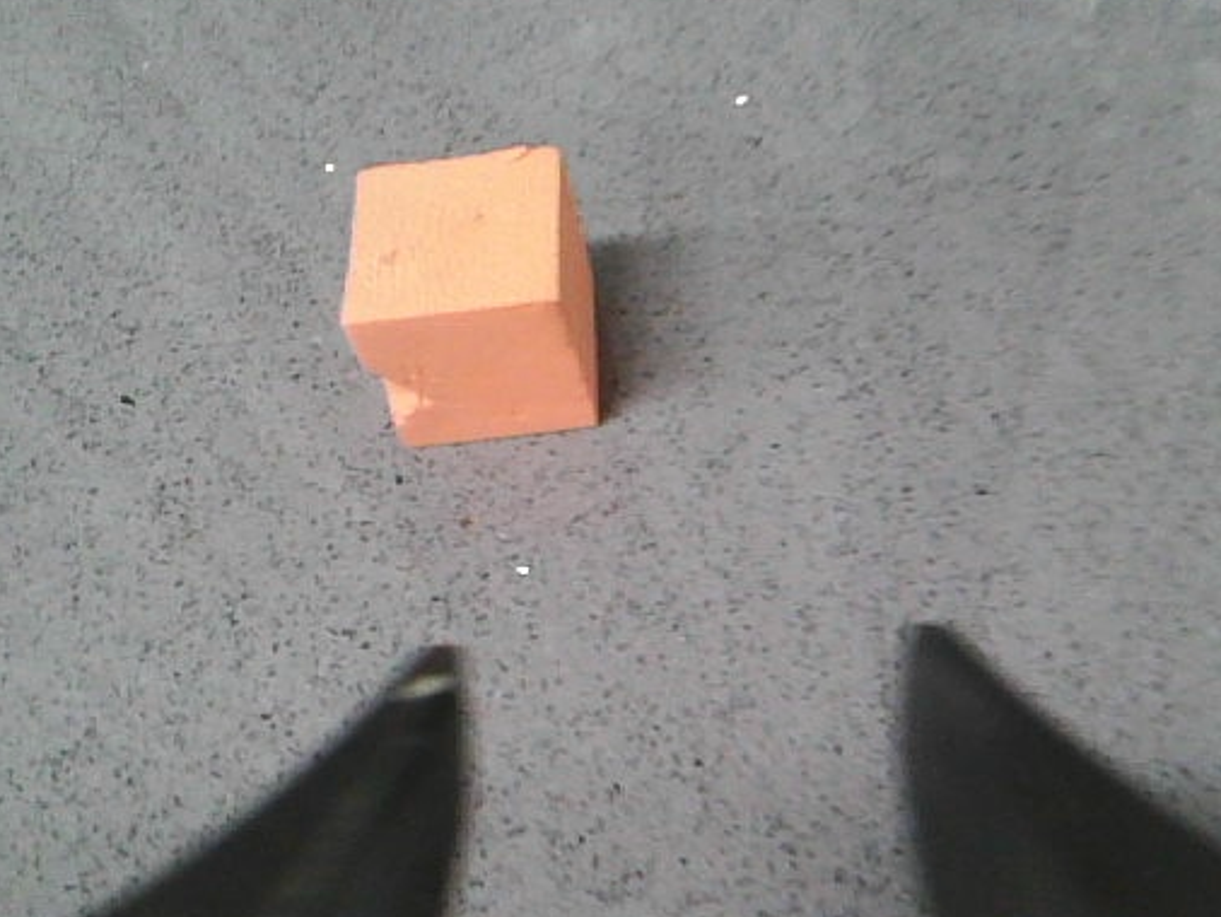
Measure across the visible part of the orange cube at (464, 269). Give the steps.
Actual size ≈ 8.4 cm
Opposite edges: (450, 156), (485, 439)
Size in the image = √((485 − 450)² + (439 − 156)²) = 285 px
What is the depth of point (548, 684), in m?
0.316
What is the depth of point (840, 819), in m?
0.288
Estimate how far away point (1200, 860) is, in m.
0.075
